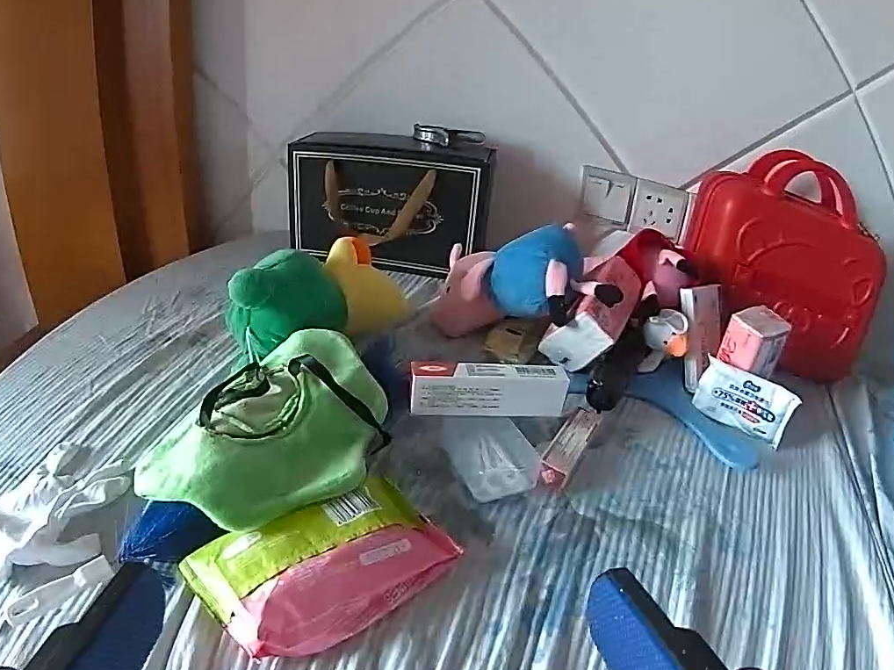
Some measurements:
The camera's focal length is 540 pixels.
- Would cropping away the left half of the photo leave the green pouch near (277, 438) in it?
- no
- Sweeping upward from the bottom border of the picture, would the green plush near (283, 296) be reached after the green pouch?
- yes
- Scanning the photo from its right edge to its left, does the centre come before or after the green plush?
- before
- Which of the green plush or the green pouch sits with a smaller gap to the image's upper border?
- the green plush
